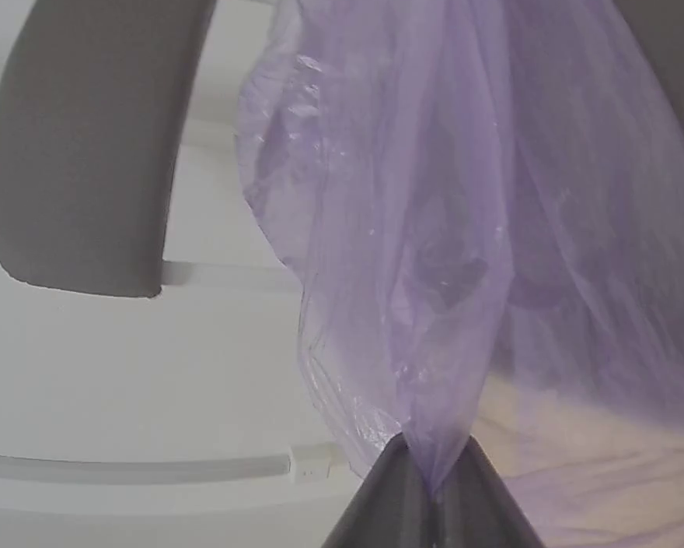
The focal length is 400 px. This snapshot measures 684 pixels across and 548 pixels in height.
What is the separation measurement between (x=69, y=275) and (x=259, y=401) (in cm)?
49.1

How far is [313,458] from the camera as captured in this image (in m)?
0.842

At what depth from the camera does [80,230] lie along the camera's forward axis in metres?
0.347

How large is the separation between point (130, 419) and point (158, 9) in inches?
26.08

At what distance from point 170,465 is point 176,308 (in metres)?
0.370

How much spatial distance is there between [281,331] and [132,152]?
420mm

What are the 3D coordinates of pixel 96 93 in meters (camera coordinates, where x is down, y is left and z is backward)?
(-0.163, 0.243, -0.344)

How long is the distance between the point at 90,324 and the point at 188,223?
0.762 ft

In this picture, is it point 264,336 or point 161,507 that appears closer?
point 264,336

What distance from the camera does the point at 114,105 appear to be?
0.350 meters

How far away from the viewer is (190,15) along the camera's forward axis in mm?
366

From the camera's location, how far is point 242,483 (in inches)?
32.84

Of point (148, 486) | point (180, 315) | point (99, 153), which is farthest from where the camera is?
point (148, 486)

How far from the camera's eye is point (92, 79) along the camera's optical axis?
342 mm

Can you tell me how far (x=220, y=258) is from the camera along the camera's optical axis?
624 millimetres

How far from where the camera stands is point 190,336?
66.3 cm

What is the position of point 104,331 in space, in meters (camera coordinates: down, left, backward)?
(0.097, 0.379, -0.614)

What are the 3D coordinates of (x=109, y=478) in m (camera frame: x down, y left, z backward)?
(0.405, 0.469, -0.729)

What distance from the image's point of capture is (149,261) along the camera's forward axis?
37.3 centimetres

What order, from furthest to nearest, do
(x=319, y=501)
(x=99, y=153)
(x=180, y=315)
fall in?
(x=319, y=501), (x=180, y=315), (x=99, y=153)

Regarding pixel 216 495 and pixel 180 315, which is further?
pixel 216 495

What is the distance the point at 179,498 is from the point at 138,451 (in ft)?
0.492

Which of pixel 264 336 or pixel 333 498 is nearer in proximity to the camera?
pixel 264 336
